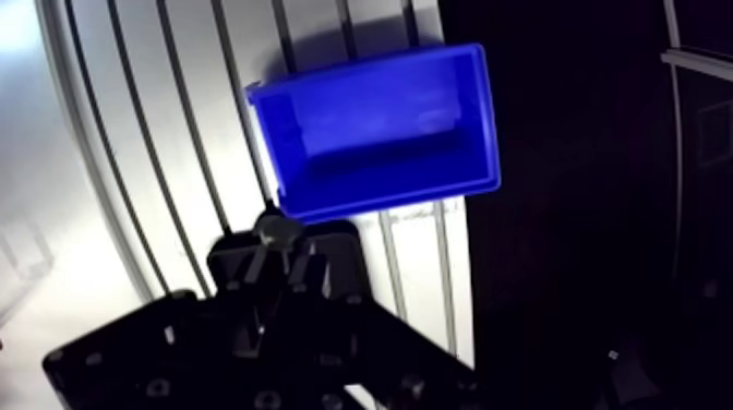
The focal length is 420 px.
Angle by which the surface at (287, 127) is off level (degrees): 61
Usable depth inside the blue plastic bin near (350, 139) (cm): 7.3
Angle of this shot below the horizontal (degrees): 67
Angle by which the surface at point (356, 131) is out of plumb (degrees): 89
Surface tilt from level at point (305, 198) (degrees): 80
